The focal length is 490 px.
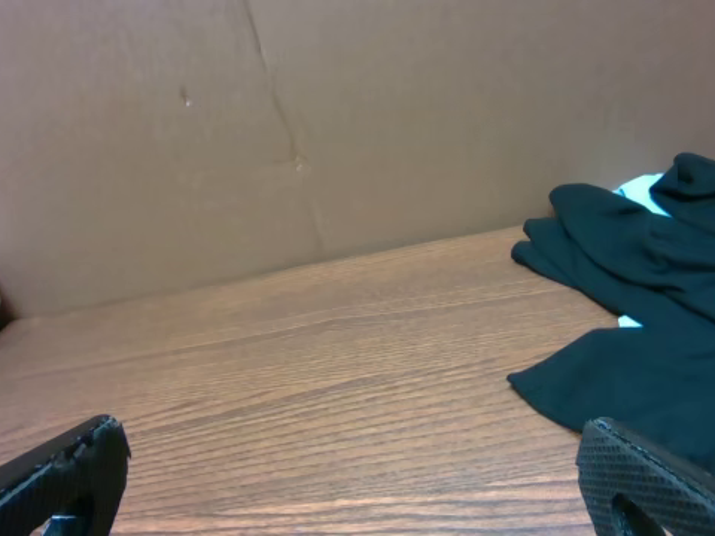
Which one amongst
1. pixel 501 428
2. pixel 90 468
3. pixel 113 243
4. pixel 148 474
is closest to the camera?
pixel 90 468

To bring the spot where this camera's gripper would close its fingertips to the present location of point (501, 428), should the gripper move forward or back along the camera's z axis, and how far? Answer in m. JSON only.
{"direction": "forward", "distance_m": 0.237}

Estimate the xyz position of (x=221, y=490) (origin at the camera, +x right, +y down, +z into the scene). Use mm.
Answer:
(-96, 157, 338)

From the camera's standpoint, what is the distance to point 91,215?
0.629 meters

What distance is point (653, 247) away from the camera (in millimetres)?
424

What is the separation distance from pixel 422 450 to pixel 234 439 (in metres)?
0.151

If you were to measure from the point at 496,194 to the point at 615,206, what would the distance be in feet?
0.460

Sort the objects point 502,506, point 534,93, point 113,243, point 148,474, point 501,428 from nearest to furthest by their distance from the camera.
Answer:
point 502,506, point 501,428, point 148,474, point 534,93, point 113,243

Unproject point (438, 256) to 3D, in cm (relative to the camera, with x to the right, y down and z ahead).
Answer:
(9.8, -1.4, 58.9)

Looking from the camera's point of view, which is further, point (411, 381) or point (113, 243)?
point (113, 243)

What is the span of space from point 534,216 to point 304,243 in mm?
302

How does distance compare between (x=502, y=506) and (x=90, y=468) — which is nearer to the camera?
(x=90, y=468)

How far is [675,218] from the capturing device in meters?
0.483

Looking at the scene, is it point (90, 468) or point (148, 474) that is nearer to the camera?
point (90, 468)

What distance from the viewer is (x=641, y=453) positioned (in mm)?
77

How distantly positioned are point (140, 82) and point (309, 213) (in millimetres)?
247

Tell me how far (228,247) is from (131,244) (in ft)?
0.434

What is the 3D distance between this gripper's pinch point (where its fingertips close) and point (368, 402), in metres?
0.299

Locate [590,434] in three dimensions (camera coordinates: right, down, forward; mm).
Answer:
(44, 32, 92)

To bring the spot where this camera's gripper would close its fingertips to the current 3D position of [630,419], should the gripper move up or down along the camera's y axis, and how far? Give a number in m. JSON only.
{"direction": "down", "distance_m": 0.060}

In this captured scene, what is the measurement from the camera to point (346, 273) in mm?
606

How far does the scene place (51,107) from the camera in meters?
0.559

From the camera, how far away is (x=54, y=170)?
23.58 inches

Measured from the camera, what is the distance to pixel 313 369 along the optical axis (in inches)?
17.33

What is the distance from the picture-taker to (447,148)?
582 millimetres

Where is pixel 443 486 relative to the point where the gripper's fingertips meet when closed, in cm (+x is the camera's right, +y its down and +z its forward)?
(5.5, 10.2, 20.7)

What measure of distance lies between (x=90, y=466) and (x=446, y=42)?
0.544 m
